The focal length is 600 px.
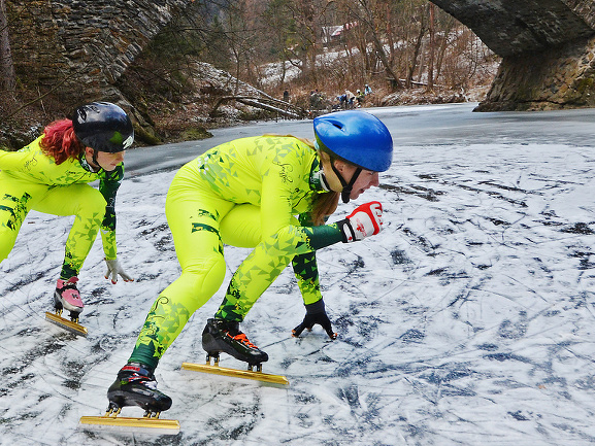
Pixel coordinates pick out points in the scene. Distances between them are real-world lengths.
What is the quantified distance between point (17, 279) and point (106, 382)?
1.59 meters

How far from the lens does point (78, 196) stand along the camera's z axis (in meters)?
2.93

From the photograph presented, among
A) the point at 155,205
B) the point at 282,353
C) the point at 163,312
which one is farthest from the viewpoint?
the point at 155,205

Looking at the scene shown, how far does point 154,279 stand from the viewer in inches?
139

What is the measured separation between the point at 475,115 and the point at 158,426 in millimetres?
14070

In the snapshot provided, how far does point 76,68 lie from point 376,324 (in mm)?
10312

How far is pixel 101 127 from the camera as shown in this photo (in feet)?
8.13

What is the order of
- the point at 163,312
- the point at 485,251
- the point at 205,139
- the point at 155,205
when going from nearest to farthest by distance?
the point at 163,312
the point at 485,251
the point at 155,205
the point at 205,139

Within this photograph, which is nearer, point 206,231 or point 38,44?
point 206,231

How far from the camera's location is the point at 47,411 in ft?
6.89

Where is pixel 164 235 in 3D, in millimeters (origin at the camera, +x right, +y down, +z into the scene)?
(-992, 93, 4421)

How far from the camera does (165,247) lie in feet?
13.5

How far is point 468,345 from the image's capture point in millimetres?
2604

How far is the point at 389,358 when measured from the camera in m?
2.54

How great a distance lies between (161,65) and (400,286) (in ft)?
45.2

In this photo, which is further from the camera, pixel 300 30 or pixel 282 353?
pixel 300 30

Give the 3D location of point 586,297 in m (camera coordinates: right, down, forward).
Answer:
(1.35, 0.35, 2.95)

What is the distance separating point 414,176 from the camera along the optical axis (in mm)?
5967

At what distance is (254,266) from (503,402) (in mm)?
989

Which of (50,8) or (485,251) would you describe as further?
(50,8)

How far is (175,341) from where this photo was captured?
2.79 meters

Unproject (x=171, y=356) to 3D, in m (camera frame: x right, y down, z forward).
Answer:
(-0.55, 0.59, 2.60)

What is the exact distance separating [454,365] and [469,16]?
15571mm
